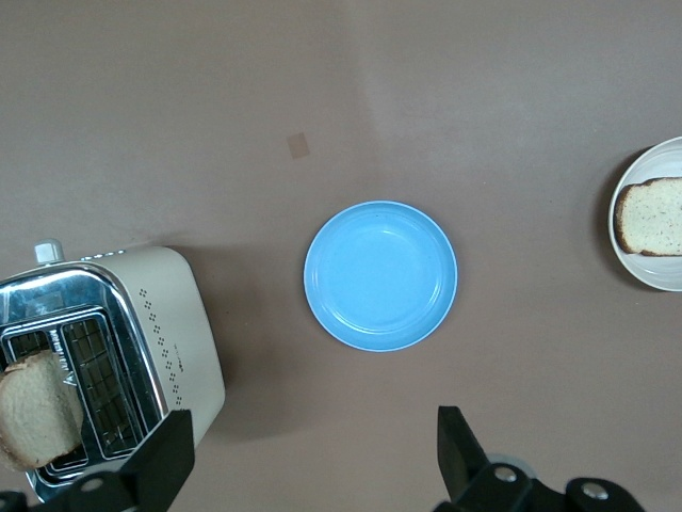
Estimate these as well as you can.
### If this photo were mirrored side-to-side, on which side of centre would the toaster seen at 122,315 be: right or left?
right

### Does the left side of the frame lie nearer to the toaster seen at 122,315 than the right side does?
yes

